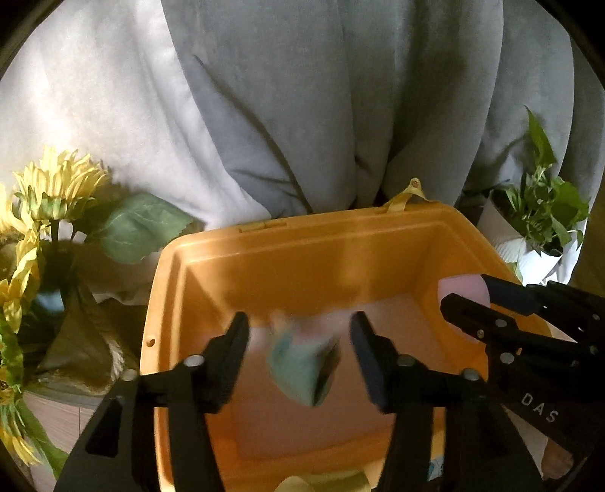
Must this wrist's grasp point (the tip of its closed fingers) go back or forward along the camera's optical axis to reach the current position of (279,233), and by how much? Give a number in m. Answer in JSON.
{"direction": "forward", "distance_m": 0.054}

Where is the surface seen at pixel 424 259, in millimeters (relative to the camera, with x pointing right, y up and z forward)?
(146, -3, 246)

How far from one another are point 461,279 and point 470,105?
169 millimetres

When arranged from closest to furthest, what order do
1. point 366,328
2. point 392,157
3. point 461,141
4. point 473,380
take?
point 473,380
point 366,328
point 461,141
point 392,157

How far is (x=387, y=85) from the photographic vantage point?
0.166 metres

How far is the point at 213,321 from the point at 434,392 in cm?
19.8

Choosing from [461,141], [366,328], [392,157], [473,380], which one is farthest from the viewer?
[392,157]

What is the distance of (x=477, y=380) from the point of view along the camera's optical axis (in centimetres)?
6.0

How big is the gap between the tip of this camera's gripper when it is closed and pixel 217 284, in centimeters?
10.2

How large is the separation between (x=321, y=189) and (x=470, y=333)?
0.194 m

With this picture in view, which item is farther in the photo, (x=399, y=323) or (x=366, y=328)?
(x=399, y=323)

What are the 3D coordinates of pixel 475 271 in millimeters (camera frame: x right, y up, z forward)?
(169, -14, 177)

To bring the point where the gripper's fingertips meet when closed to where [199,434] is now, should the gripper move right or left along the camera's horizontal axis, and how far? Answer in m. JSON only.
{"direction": "left", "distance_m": 0.027}

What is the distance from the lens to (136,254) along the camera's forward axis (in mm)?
150

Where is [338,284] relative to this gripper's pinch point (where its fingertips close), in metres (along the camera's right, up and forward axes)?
(0.039, 0.007, 0.107)

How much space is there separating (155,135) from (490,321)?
26.8cm

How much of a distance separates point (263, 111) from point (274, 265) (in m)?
0.136

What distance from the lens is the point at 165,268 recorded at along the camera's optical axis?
15.3cm

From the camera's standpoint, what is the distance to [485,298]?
0.117 m

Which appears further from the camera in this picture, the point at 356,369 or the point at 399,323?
the point at 399,323

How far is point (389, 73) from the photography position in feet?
0.513

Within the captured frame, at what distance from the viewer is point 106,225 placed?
14.3 cm

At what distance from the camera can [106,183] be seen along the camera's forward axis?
14.9 cm

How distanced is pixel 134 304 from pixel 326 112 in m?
0.357

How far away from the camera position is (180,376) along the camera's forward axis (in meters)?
0.068

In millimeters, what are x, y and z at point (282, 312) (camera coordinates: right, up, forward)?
(-20, -61, 251)
